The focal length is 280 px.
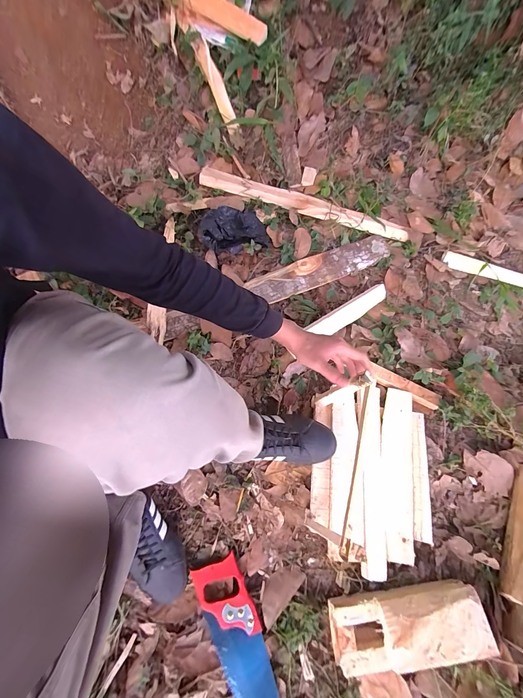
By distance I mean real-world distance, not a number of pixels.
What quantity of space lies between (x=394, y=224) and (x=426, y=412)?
55.8 centimetres

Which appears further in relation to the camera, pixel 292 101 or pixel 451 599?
pixel 292 101

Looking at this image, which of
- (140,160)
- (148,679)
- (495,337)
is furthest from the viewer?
(140,160)

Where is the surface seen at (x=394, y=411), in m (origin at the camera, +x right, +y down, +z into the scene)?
(0.313, 0.148, 0.667)

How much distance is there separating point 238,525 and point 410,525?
14.06 inches

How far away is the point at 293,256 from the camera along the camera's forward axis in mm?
820

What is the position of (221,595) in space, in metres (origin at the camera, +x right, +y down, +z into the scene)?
(-0.077, 0.474, 0.544)

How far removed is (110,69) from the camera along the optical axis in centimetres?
82.1

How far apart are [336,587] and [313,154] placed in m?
1.129

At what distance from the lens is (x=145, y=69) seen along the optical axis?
828 millimetres

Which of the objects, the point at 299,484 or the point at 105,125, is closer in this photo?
the point at 299,484

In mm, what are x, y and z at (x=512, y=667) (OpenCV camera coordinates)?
(423, 536, 475)

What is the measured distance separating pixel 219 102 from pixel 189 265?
0.771m

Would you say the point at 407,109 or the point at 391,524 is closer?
the point at 391,524

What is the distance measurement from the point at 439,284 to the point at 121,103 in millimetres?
1061

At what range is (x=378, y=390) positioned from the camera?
695 millimetres

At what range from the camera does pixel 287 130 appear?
87.7cm

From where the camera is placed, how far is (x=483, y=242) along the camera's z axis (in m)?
0.822

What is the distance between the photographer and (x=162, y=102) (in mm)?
832

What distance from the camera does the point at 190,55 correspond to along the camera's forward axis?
0.808 meters

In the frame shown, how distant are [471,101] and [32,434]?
1.223m

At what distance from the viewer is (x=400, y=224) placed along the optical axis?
0.861m

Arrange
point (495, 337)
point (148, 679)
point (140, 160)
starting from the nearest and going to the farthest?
point (148, 679)
point (495, 337)
point (140, 160)
